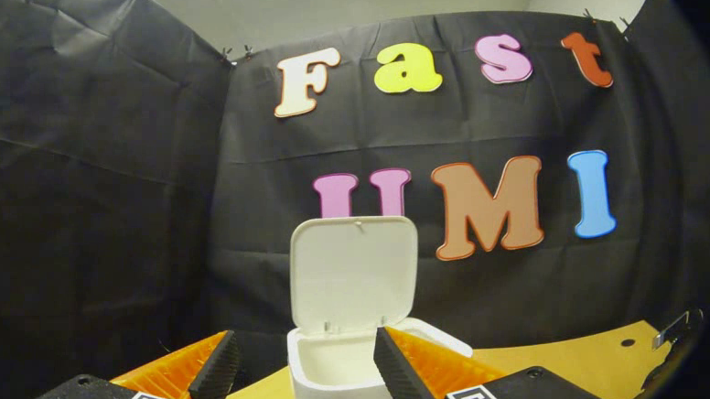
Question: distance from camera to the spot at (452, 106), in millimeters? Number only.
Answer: 815

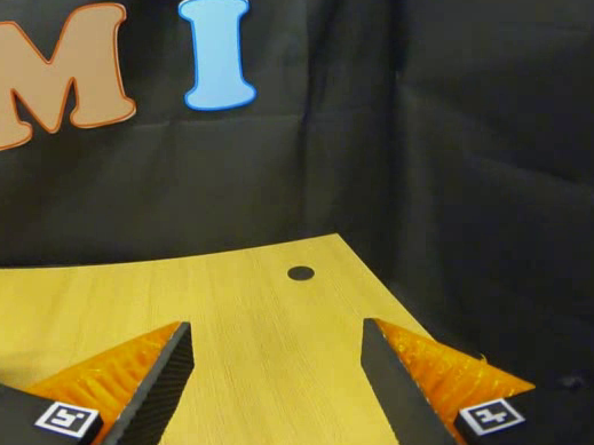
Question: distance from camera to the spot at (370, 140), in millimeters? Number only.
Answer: 1006

